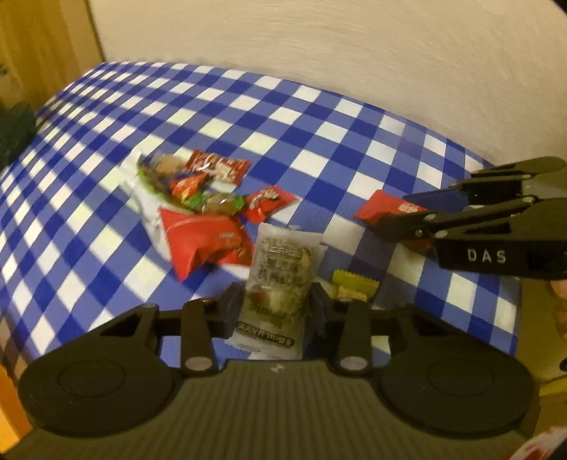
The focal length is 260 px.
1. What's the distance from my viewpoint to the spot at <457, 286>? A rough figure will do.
7 inches
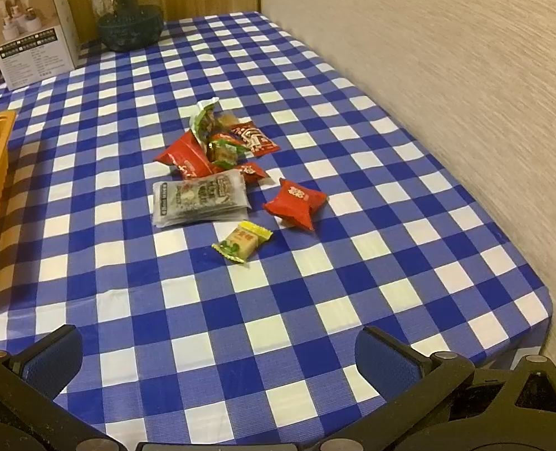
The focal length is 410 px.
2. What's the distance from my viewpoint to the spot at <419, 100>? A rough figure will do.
18 inches
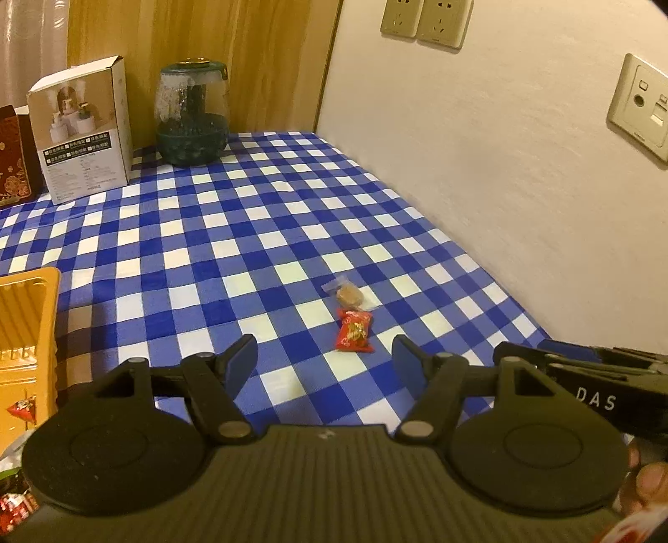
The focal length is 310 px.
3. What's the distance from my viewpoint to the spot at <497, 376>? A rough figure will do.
3 inches
